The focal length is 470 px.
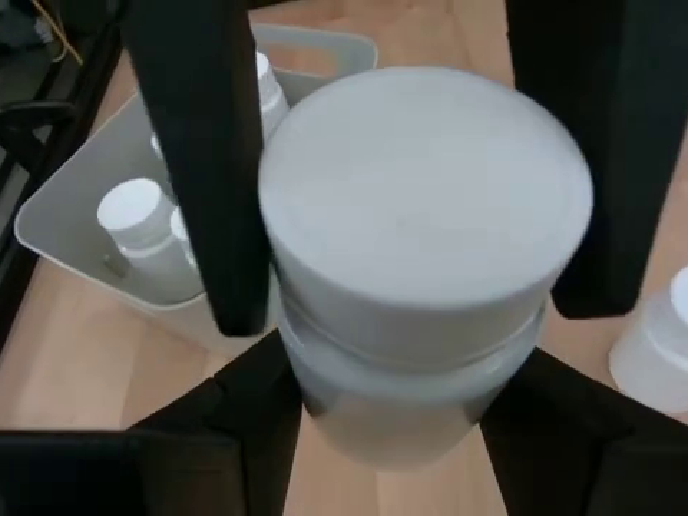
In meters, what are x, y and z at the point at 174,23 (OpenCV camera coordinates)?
(-0.019, -0.026, 0.050)

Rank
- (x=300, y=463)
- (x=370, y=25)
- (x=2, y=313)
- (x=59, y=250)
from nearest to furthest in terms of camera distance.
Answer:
(x=300, y=463)
(x=59, y=250)
(x=2, y=313)
(x=370, y=25)

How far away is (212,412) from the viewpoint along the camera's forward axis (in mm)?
63

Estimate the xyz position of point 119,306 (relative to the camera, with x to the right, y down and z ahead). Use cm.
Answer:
(-14.5, 3.1, 29.5)

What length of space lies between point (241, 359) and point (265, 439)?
0.055 ft

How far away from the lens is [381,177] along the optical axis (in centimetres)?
5.4

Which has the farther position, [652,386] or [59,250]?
[59,250]

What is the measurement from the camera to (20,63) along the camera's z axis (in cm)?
224.8

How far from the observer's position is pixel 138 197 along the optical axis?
0.241 meters

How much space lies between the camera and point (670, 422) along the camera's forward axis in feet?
0.203

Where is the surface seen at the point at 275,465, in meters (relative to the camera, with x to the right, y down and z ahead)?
(-0.011, 0.034, 0.076)

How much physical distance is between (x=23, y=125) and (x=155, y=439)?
458mm

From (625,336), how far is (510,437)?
15.3 centimetres

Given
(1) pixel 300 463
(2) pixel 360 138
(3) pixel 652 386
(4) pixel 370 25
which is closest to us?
(2) pixel 360 138

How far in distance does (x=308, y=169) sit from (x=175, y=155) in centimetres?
1.6

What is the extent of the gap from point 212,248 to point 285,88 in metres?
0.284

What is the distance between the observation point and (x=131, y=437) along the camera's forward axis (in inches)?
1.40

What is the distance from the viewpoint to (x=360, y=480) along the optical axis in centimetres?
21.3

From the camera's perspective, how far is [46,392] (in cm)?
26.9

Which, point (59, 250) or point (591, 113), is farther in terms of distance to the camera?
point (59, 250)

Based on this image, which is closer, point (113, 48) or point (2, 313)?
point (2, 313)

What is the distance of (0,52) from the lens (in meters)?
2.360

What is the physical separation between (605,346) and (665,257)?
6.4cm
